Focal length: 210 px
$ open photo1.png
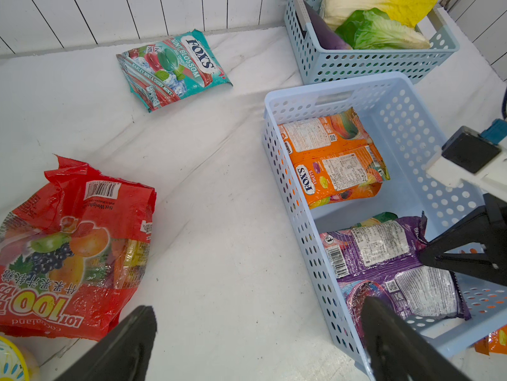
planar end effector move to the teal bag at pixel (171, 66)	left by 12.4 cm, up by 10.2 cm
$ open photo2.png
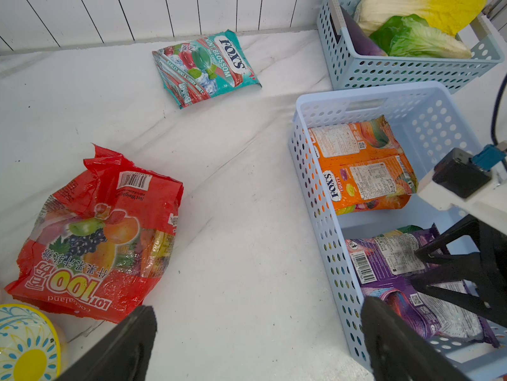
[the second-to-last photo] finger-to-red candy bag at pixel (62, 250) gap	21.9 cm
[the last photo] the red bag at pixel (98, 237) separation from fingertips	20.3 cm
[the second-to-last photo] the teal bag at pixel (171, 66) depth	35.8 cm
